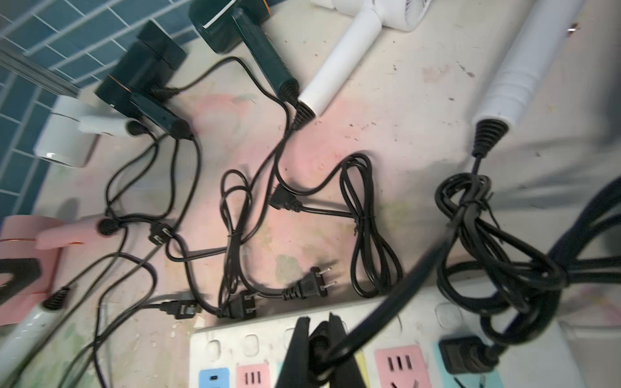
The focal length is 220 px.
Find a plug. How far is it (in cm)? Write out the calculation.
Location: (184, 309)
Opposite edges: (161, 310), (200, 309)
Size in pixels = √((200 − 161)² + (310 − 309)²) = 39 px
True size ≈ 4.8 cm
Depth = focal length × true size / size in pixels = 220 × 4.8 / 39 = 27.1 cm
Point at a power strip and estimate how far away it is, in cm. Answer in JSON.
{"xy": [238, 353], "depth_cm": 20.2}
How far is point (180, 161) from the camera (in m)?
0.357
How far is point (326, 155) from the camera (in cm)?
26.3
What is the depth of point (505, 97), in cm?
18.8
